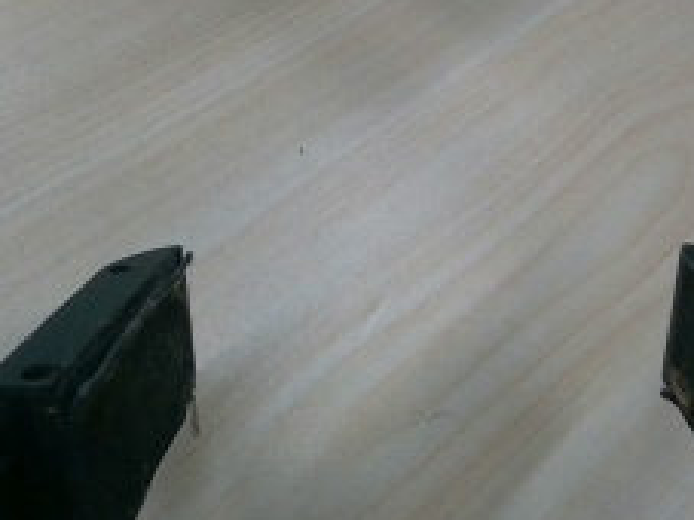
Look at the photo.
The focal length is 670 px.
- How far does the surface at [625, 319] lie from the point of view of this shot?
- 5.1in
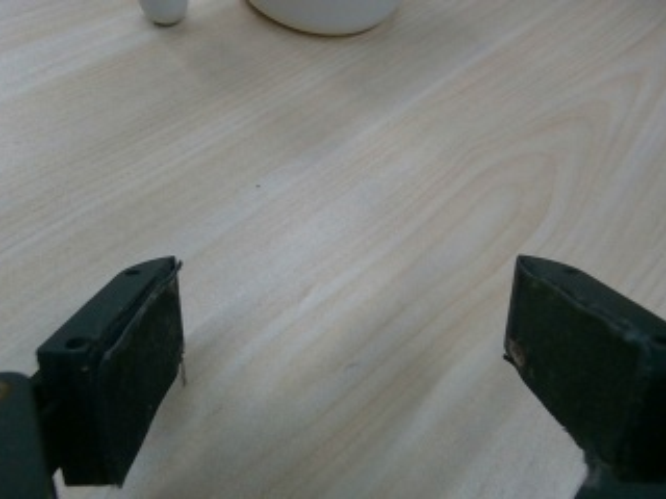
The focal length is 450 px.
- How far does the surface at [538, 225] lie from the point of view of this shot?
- 6.0in
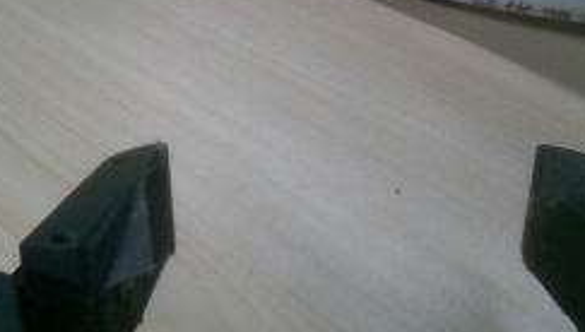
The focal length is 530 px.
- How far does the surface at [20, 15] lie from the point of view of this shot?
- 7.5in
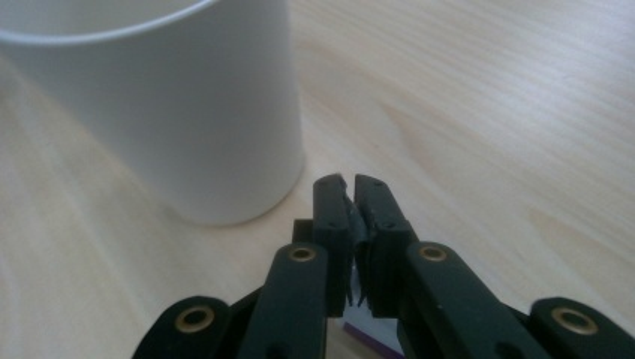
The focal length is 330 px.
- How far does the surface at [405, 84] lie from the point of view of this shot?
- 7.3in
